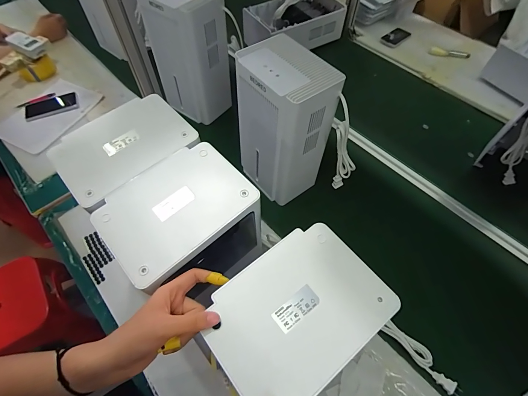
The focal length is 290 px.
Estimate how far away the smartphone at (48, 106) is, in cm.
97.7
